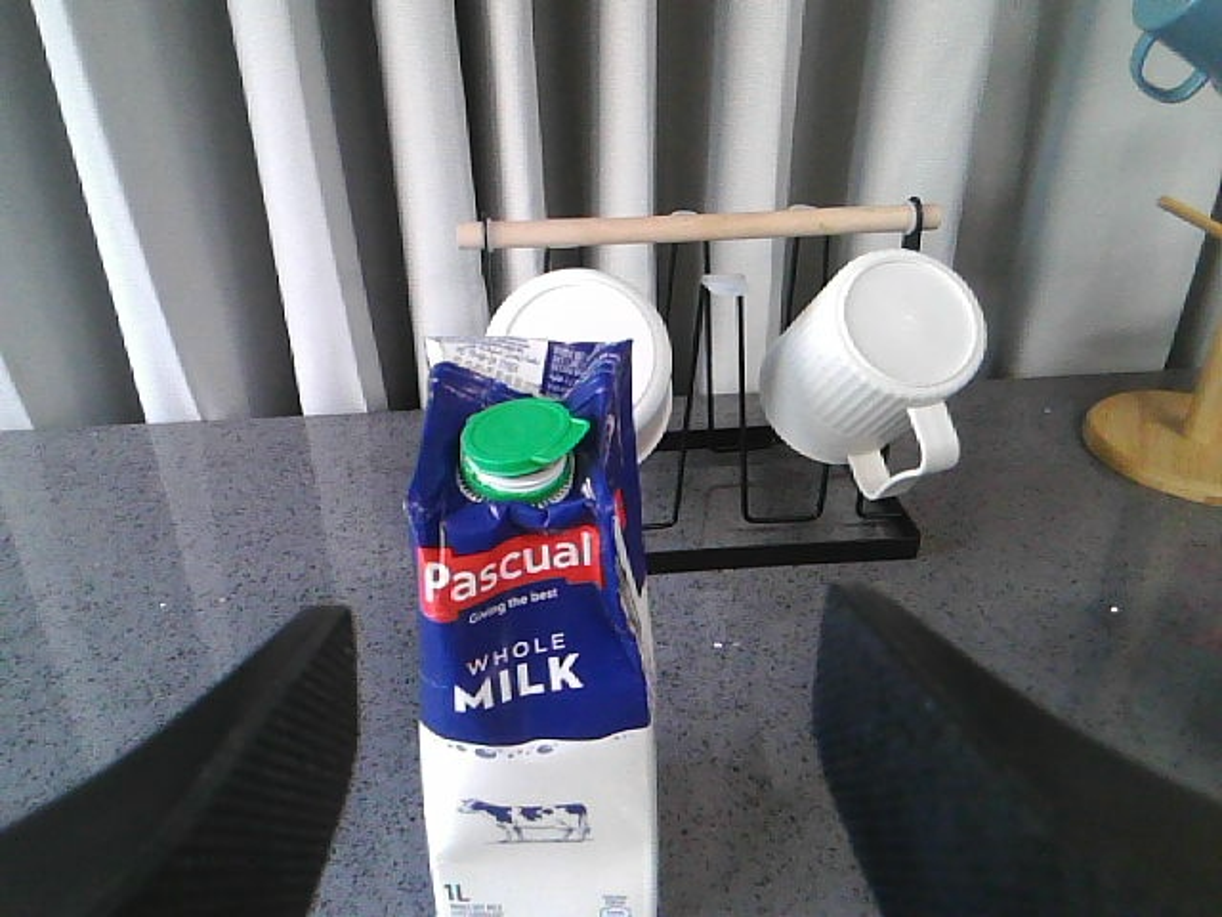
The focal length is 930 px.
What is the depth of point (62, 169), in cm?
60.5
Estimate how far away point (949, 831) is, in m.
0.082
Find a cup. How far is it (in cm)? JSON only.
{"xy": [867, 367], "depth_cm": 41.3}
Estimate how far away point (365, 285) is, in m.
0.629
